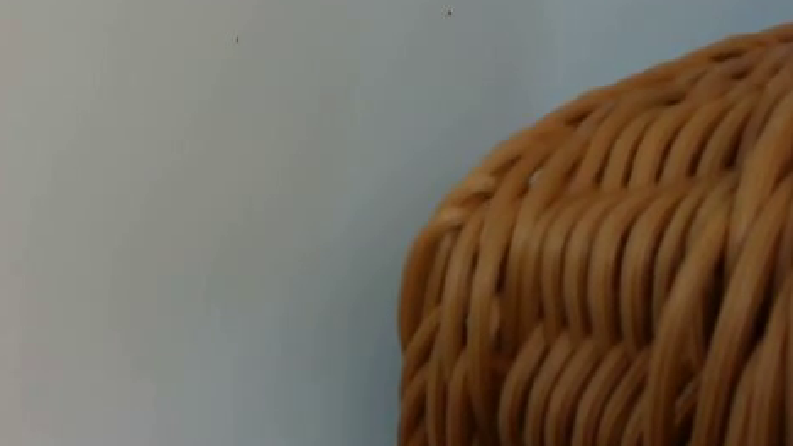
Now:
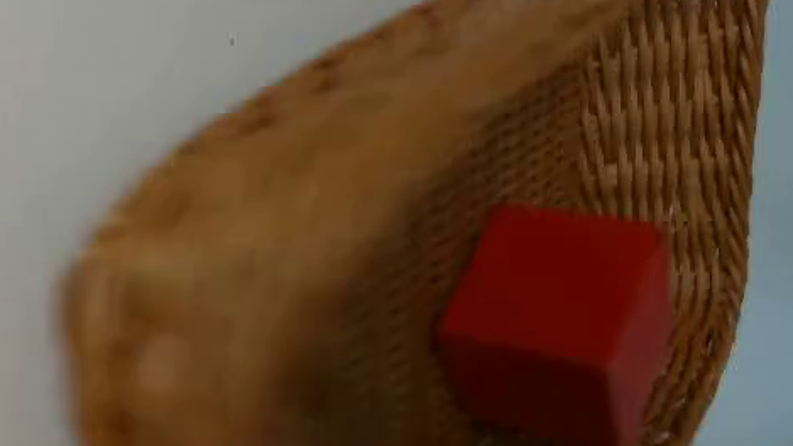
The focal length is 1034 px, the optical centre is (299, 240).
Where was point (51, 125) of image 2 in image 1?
[64, 85]
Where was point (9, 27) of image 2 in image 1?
out of view
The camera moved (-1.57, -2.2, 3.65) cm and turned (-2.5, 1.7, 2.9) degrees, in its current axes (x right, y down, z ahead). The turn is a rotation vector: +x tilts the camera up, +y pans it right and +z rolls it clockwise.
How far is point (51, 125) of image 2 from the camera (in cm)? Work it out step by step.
Match in image 1: (64, 85)
Lens distortion: small
Without the rotation = (64, 85) rotated by (2.5, -1.7, -2.9) degrees = (21, 50)
Disparity in y = 50 − 125 = -75 px
Pixels from centre = 50 − 240 = -190 px
Depth = (focal length × move down − pixels from centre × move ahead) / disparity = (1034 × (-2.2) − (-190) × 3.65) / (-75) = (-2274.8 − (-693.5)) / (-75) = -1581.3 / (-75) = 21.1 cm
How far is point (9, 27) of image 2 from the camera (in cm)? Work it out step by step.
Match in image 1: out of view, so can't triangulate
Depth by eye ≈ 19.8 cm
